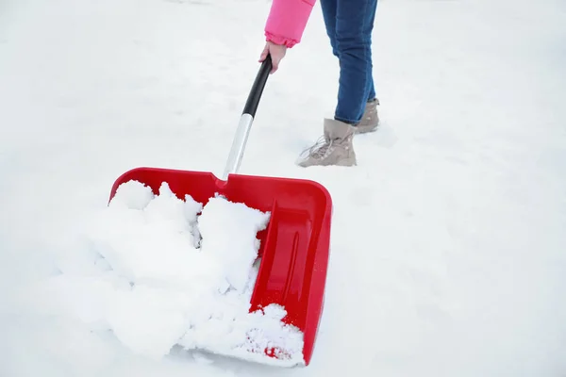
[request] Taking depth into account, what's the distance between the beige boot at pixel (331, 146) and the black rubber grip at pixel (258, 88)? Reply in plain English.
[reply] 1.3 feet
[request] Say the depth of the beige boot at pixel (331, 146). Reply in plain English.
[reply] Roughly 5.9 feet from the viewpoint.
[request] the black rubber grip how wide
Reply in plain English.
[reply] Approximately 0.1 feet.
